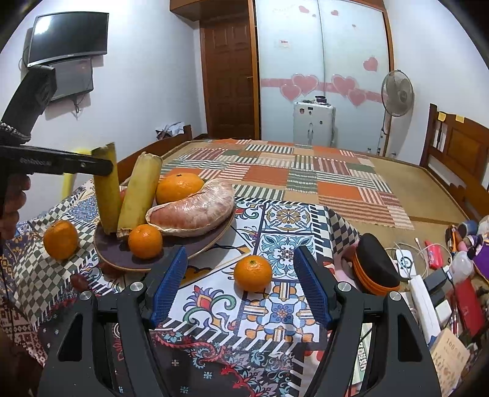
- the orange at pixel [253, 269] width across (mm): 33
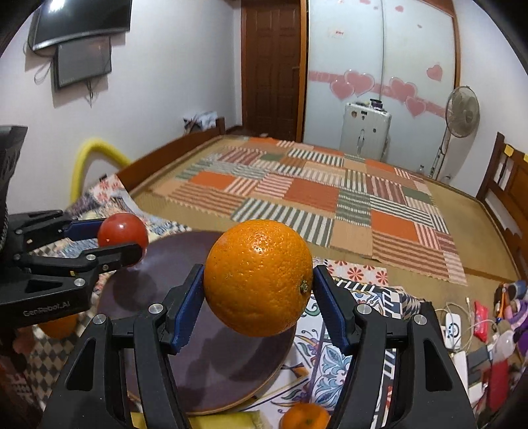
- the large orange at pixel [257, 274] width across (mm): 57
